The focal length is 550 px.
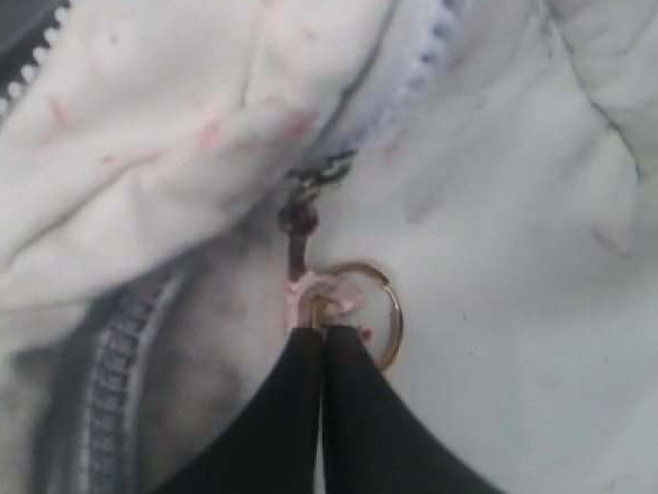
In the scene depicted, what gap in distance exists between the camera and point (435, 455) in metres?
0.074

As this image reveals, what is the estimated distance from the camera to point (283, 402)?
0.085 m

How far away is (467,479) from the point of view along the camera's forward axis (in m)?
0.069

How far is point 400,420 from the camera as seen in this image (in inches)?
3.27
